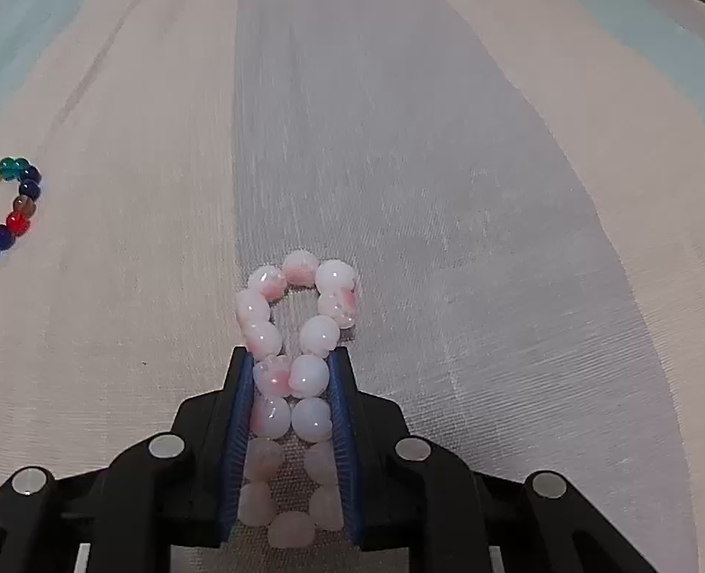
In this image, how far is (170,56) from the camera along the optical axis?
21.8 centimetres

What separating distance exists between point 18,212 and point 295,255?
0.123 m

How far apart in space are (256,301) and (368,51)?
165 mm

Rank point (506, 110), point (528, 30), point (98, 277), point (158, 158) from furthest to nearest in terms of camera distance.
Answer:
point (528, 30), point (506, 110), point (158, 158), point (98, 277)

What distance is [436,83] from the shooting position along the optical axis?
211 millimetres

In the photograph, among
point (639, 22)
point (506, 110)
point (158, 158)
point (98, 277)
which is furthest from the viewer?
point (639, 22)

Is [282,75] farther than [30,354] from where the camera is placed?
Yes

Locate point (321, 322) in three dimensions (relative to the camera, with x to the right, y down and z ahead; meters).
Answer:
(-0.009, 0.010, 0.131)

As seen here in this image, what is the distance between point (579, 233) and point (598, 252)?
1.1 centimetres

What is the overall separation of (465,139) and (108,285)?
0.160 metres

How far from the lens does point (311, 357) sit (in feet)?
0.411

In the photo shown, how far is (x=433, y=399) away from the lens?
133 mm

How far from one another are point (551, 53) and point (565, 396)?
220 mm

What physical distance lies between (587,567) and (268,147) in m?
0.178

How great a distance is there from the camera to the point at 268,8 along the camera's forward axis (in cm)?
25.3

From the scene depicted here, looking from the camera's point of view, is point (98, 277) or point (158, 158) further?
point (158, 158)

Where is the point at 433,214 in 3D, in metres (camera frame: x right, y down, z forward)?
(0.031, -0.027, 0.167)

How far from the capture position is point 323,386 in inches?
4.74

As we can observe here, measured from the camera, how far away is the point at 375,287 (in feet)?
0.493

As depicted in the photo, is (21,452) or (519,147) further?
(519,147)

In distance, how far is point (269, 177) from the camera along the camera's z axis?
0.171 metres

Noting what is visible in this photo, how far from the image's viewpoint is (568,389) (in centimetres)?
13.6

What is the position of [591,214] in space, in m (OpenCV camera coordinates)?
(0.104, -0.029, 0.173)
